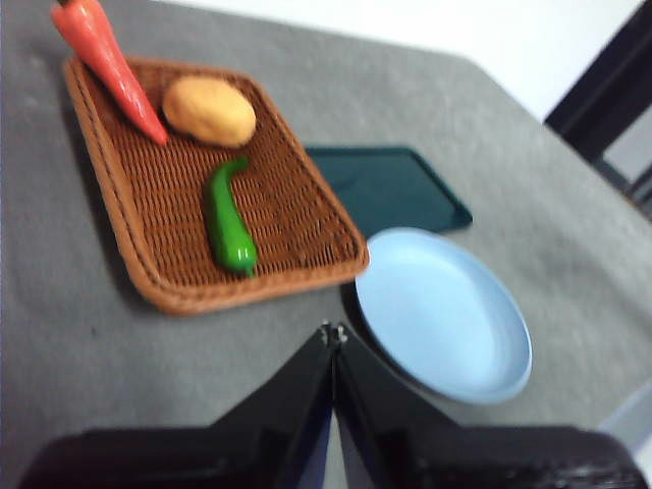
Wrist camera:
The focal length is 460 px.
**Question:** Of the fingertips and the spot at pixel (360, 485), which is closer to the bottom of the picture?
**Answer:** The spot at pixel (360, 485) is closer to the bottom edge than the fingertips.

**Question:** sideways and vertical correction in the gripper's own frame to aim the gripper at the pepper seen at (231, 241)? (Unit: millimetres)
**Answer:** The sideways and vertical offset from the gripper's axis to the pepper seen at (231, 241) is 83 mm left and 57 mm down.

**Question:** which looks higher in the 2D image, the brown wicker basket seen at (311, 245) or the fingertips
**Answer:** The brown wicker basket seen at (311, 245) is higher in the 2D image.

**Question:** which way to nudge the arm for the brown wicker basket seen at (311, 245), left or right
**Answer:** Relative to my fingers, the brown wicker basket seen at (311, 245) is on my left.

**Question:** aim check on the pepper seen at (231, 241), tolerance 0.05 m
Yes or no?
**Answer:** no

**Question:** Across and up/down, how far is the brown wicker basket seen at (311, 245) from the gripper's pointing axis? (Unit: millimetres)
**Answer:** The in-plane displacement from the gripper axis to the brown wicker basket seen at (311, 245) amounts to 21 mm left and 79 mm down.

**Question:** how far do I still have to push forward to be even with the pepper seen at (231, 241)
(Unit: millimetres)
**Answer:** The approach depth from the fingertips to the pepper seen at (231, 241) is about 237 mm.

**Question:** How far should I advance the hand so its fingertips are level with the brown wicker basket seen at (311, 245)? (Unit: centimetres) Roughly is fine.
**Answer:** Along the gripper's pointing direction, the brown wicker basket seen at (311, 245) lies ahead of the fingertips by 29 cm.

